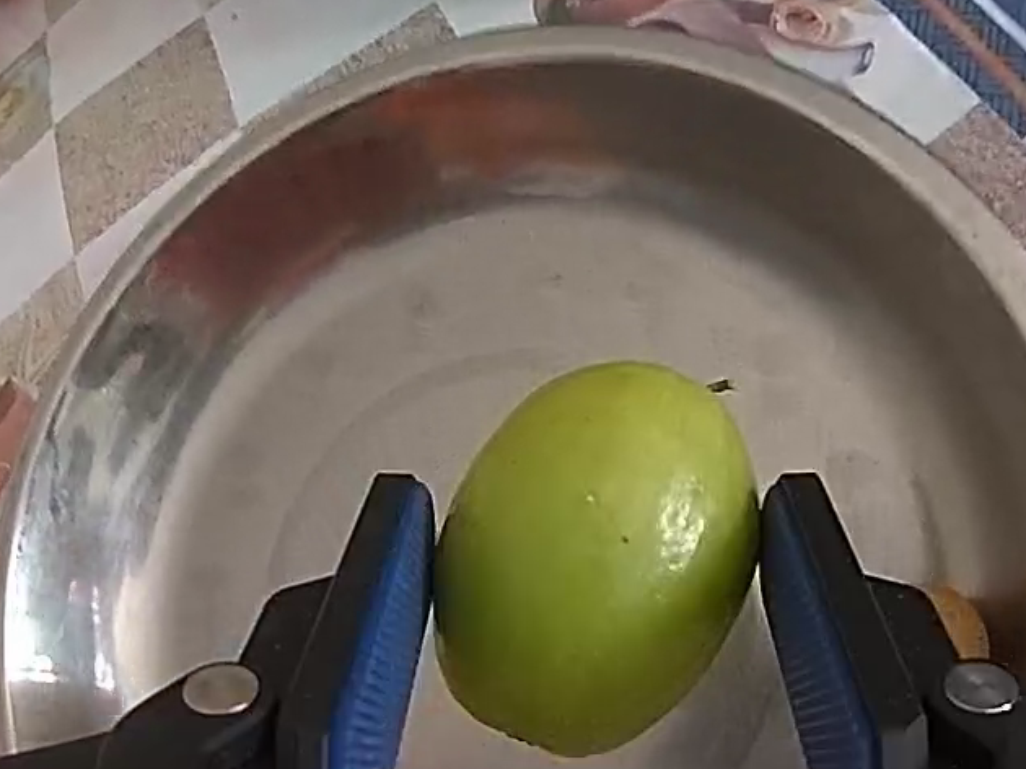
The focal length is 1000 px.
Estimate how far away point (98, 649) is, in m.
0.202
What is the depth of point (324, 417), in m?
0.223
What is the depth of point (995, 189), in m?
0.192
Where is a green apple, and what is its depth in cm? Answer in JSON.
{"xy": [595, 548], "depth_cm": 11.3}
